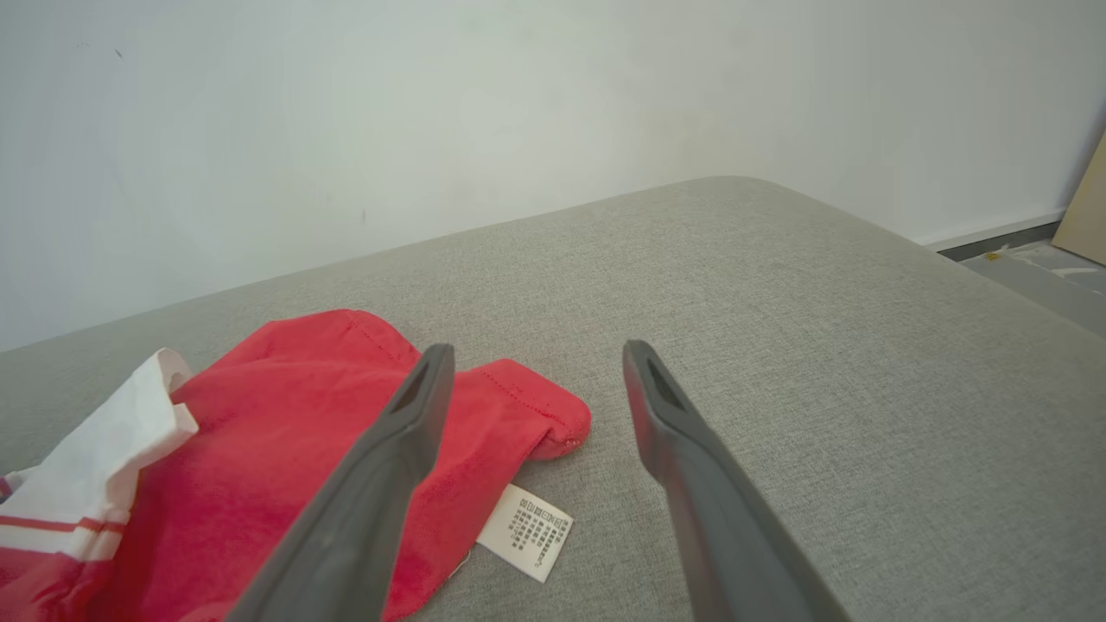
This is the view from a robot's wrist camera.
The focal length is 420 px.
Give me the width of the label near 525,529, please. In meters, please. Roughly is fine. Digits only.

0.03

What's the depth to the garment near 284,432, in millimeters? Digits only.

189

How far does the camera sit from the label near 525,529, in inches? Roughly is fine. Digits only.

7

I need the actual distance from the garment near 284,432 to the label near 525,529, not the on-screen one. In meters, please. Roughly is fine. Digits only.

0.12

